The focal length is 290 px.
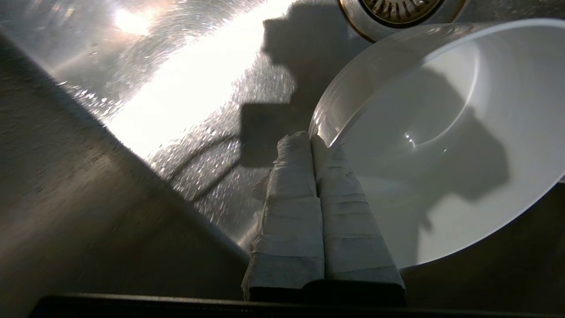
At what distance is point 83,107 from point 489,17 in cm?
34.5

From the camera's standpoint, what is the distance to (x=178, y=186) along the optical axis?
0.805 feet

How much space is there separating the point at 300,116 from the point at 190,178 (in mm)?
111

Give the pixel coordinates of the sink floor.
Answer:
(176, 88)

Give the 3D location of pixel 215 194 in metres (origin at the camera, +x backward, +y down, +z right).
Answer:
(-0.255, 0.031, -0.062)

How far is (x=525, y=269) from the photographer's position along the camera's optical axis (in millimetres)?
242

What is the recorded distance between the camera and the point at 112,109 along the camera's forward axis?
0.22 metres

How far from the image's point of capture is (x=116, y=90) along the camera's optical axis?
0.22 metres

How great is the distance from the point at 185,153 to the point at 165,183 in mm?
31

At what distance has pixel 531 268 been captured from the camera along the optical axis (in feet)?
0.79

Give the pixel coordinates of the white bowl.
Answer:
[441, 133]

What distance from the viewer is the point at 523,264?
0.802 ft

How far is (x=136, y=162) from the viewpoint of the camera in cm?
23.4

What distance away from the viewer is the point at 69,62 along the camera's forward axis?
0.678 ft

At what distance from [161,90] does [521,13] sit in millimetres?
315

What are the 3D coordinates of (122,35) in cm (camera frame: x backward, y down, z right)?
(-20.9, -9.2, -12.0)
